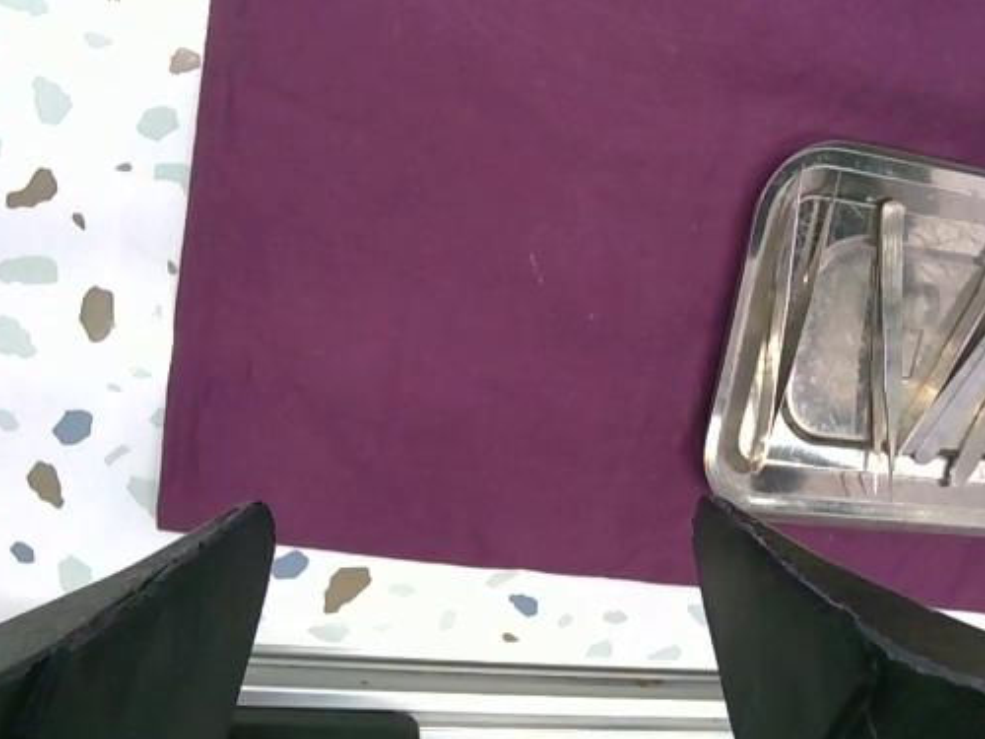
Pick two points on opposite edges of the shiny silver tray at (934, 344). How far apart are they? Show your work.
True span: about 16.9 cm
Edges: (920, 529), (949, 163)
Apparent span = sqrt((949 - 920)^2 + (529 - 163)^2) = 367 px
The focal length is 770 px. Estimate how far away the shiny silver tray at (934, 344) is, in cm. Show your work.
Depth = focal length * true span / apparent span = 770 * 16.9 / 367 = 35.5 cm
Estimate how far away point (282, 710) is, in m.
0.34
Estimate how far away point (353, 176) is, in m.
0.28
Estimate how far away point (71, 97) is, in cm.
26.3
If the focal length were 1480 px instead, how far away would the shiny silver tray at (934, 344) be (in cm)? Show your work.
Depth = focal length * true span / apparent span = 1480 * 16.9 / 367 = 68.2 cm
